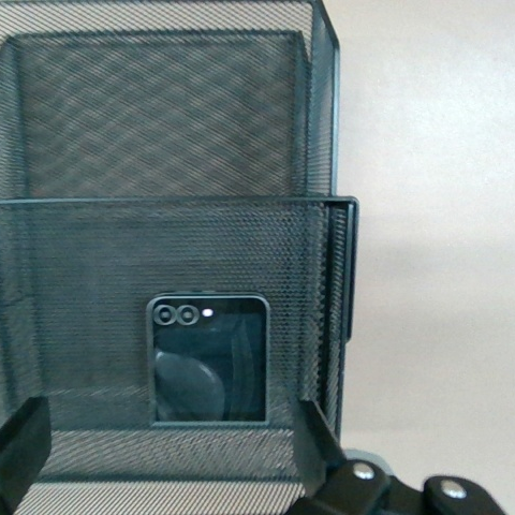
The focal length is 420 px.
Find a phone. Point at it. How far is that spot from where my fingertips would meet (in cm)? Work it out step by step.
Where the fingertips would meet: at (176, 410), depth ≈ 16.4 cm
Phone: at (208, 338), depth ≈ 24.9 cm
Forward = object depth - fingertip depth = 24.9 - 16.4 = 8.5 cm
Right of the fingertips ≈ 1.4 cm
Down from the fingertips ≈ -1.2 cm
Total distance = sqrt(forward^2 + right^2 + down^2) = sqrt(8.5^2 + 1.4^2 + (-1.2)^2) = 8.7 cm
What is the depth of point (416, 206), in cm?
37.3
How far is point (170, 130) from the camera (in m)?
0.360
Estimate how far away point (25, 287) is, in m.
0.323
